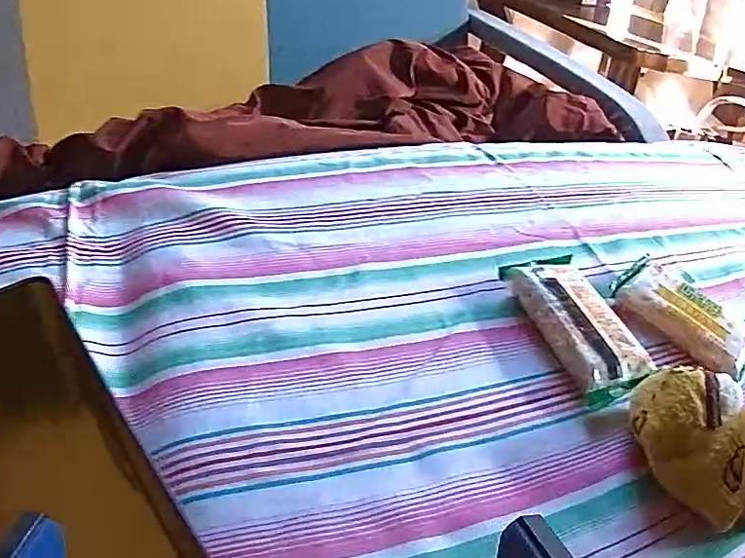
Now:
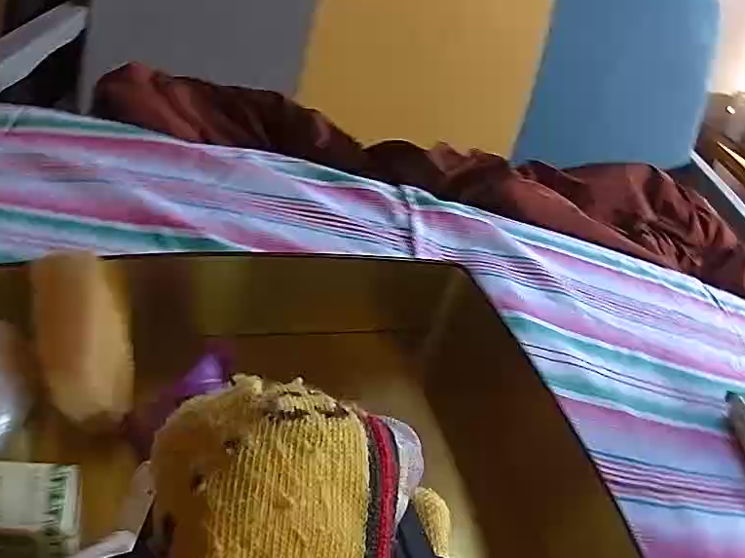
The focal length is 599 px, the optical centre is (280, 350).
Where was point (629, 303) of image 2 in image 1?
[356, 207]
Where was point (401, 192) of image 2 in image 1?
[67, 194]
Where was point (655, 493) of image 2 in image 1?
[383, 448]
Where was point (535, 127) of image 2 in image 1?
[284, 45]
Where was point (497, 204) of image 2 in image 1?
[181, 160]
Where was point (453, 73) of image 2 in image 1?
[178, 28]
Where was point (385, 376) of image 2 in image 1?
[12, 426]
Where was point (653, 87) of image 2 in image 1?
out of view
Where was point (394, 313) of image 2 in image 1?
[5, 353]
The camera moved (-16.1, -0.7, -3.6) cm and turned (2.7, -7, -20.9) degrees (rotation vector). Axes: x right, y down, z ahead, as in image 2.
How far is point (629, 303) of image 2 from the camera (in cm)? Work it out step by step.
Match in image 1: (356, 207)
Lens distortion: too large to triangulate
Depth by eye ≈ 43.7 cm
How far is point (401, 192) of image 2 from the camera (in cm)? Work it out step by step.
Match in image 1: (67, 194)
Lens distortion: too large to triangulate
Depth by eye ≈ 47.3 cm
